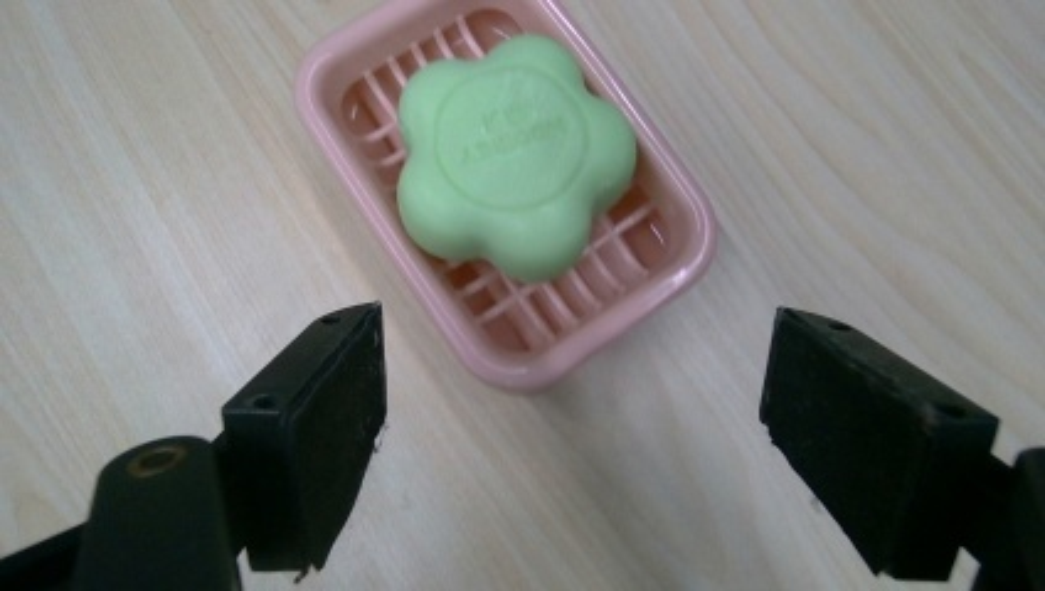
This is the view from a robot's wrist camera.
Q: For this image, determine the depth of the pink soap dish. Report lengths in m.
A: 0.166
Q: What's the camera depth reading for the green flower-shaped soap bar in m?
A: 0.135
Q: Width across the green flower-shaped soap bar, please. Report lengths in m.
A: 0.058
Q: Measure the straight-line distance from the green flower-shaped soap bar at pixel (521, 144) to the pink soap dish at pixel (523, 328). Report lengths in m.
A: 0.058
